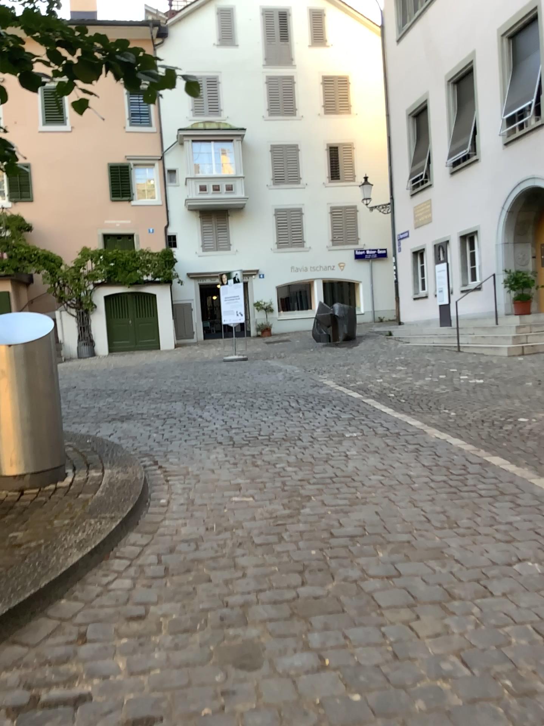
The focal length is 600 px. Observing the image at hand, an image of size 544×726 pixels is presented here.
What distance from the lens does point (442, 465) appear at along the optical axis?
470cm

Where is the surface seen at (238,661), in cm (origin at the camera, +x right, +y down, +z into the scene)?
(-12, 110, 215)

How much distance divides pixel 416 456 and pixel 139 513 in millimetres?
2413

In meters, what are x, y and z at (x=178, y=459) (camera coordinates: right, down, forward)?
(-0.74, 0.84, 4.80)

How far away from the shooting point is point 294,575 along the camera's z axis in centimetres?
282

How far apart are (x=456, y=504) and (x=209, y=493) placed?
160 cm

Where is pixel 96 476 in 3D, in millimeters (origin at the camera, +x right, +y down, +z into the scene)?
(-1214, 844, 4172)

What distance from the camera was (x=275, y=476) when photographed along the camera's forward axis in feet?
14.4

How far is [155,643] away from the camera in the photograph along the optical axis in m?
2.27

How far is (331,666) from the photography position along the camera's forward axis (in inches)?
83.3

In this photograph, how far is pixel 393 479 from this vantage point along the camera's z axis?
4316 millimetres

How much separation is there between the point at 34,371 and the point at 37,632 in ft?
6.81

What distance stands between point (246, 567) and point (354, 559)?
54 cm

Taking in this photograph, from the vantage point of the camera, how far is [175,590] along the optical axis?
2.70 metres

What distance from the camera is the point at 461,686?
2.01 meters

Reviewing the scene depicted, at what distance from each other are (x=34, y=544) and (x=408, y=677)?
193cm

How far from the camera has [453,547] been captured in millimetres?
3152
